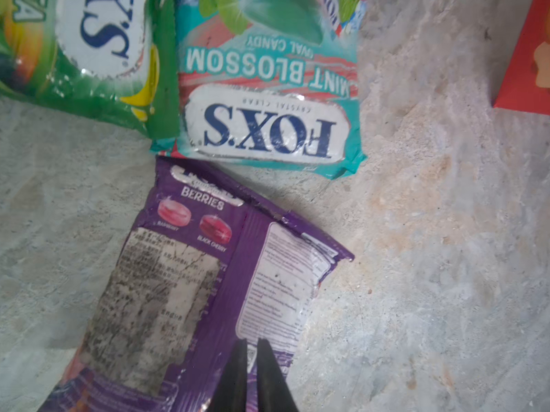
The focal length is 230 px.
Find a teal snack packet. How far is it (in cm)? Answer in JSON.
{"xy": [269, 105], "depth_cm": 12.1}
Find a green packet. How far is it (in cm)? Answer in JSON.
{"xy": [84, 57], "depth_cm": 10.5}
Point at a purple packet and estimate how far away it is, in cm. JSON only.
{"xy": [223, 265], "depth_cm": 12.0}
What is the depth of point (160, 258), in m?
0.11
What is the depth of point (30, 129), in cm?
12.5
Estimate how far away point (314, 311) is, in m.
0.17
